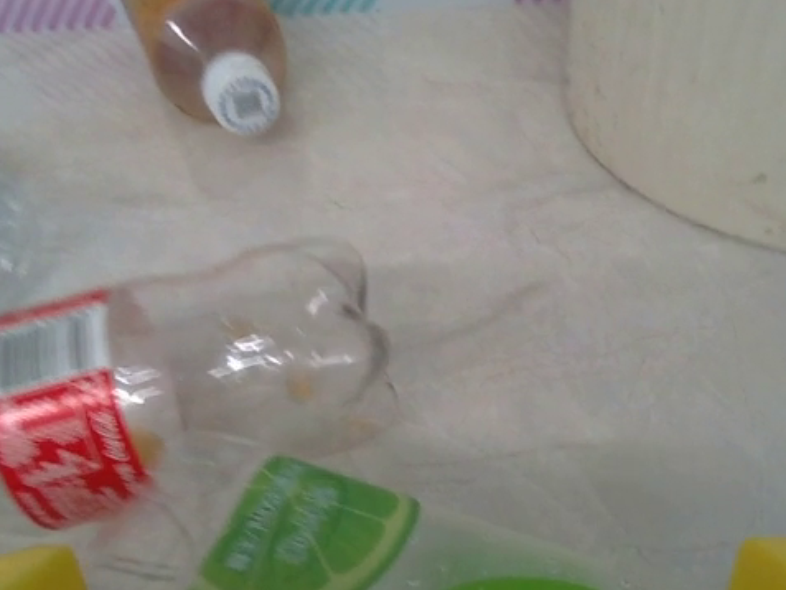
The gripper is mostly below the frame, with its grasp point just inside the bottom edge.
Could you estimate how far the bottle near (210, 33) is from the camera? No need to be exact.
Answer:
29 cm
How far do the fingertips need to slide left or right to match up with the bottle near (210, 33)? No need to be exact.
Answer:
Left by 9 cm
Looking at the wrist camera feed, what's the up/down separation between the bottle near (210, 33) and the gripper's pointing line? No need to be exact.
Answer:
Up by 6 cm
